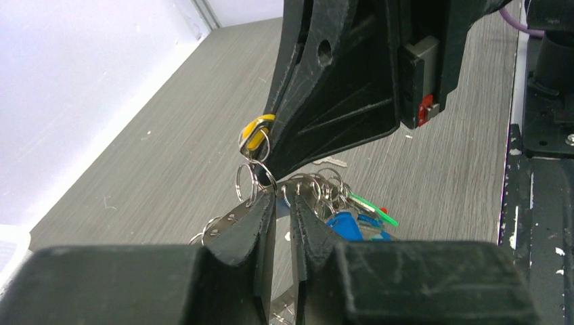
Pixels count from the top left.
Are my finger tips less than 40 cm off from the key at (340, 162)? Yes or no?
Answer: Yes.
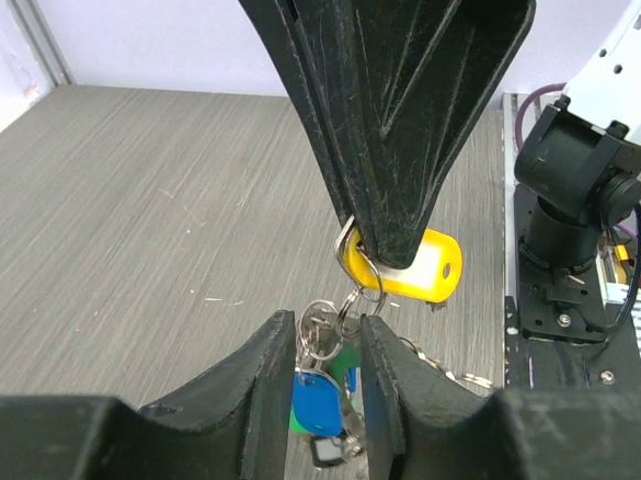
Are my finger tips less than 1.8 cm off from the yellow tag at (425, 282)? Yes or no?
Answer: No.
